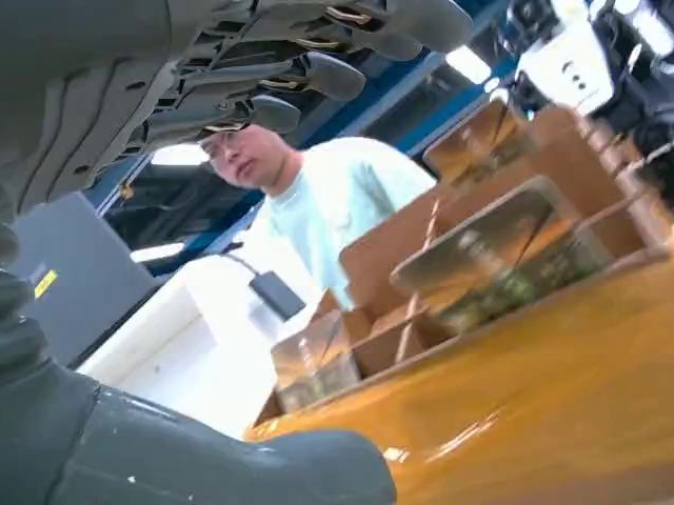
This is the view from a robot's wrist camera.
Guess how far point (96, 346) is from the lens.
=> 67.6 centimeters.
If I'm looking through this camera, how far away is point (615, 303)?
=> 12.4 centimeters.
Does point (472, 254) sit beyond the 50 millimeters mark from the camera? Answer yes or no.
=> Yes.
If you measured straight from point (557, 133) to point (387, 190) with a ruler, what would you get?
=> 67.3 centimeters.
